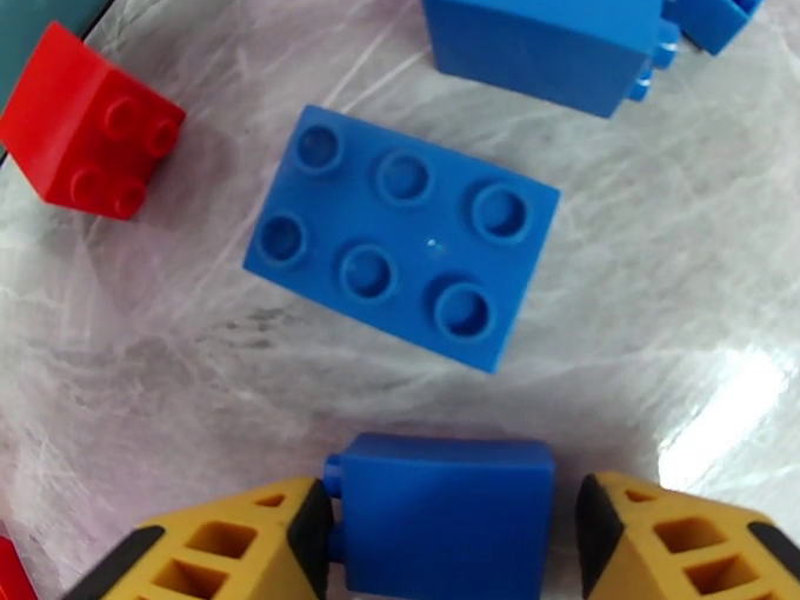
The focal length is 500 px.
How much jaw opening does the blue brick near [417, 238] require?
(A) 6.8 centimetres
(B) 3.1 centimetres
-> B
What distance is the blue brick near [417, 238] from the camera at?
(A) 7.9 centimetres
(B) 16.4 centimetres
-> A
